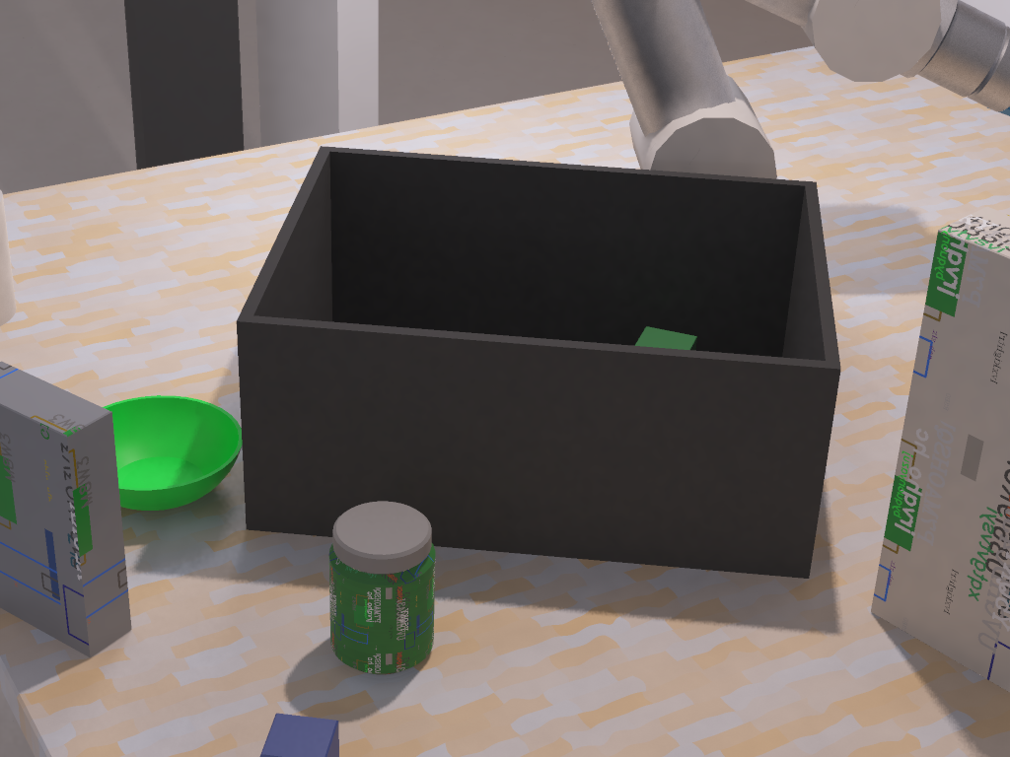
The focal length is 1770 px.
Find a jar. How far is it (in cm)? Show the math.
Pixel: (382, 587)
Opposite edges: (382, 502), (382, 673)
Span in pixels = 673 − 502 = 171 px
Real span ≈ 10.9 cm
Depth = focal length × real span ÷ span in pixels = 1770 × 10.9 ÷ 171 = 112.8 cm
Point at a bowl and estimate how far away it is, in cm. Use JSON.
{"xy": [172, 449], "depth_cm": 133.9}
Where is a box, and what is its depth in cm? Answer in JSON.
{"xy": [60, 515], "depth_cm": 109.1}
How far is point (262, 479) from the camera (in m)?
1.24
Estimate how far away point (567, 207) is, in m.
1.43
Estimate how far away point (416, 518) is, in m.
1.12
